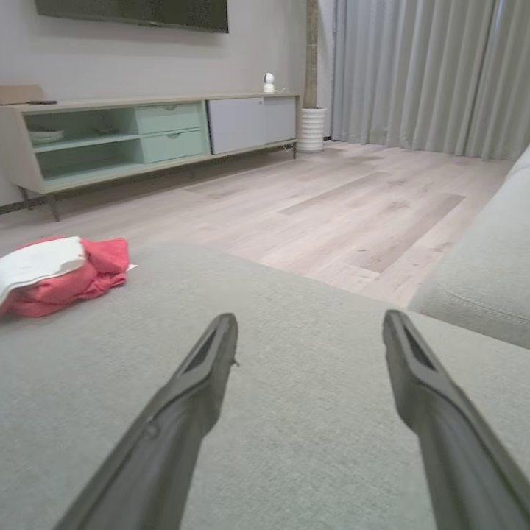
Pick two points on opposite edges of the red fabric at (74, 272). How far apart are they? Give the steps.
Real size: about 16.0 cm
Opposite edges: (7, 297), (128, 253)
Apparent size = sqrt((128 - 7)^2 + (297 - 253)^2) = 129 px
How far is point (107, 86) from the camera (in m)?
2.019
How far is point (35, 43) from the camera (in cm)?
168.7
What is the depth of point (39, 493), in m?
0.225
